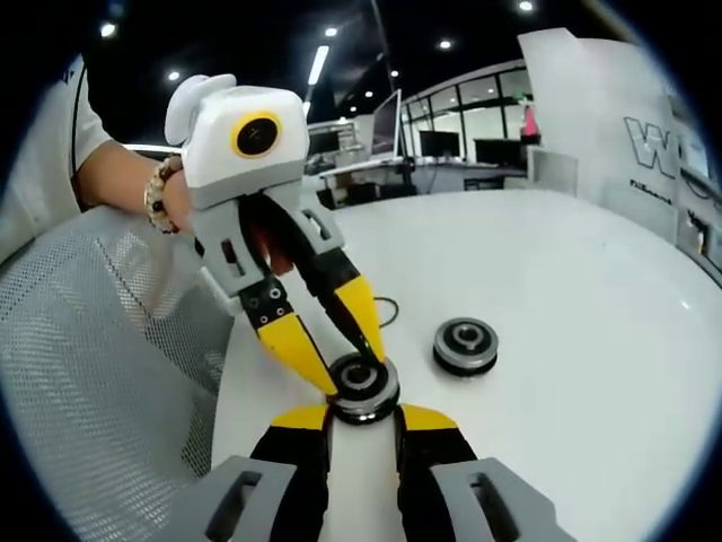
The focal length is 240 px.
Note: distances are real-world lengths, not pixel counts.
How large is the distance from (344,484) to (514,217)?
523 mm

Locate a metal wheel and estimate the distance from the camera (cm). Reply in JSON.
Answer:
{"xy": [362, 384], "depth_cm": 11.7}

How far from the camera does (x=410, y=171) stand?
0.81m

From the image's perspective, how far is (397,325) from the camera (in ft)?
0.60

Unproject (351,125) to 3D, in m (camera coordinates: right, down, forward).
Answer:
(-0.253, -3.331, 4.064)

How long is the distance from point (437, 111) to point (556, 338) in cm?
492.9

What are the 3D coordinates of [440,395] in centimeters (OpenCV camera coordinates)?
(4.5, 6.3, 12.5)

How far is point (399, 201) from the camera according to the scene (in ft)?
1.99

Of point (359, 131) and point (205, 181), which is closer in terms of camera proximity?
point (205, 181)

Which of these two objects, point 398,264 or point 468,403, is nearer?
point 468,403

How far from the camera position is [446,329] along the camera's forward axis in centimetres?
14.6

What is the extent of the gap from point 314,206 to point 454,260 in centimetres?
19.0

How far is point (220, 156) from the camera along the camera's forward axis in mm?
87

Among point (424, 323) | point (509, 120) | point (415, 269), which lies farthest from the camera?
point (509, 120)

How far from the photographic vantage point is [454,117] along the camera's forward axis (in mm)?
3214

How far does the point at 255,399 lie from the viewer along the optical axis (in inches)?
5.35

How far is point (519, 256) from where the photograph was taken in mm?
260

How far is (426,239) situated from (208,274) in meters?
0.29
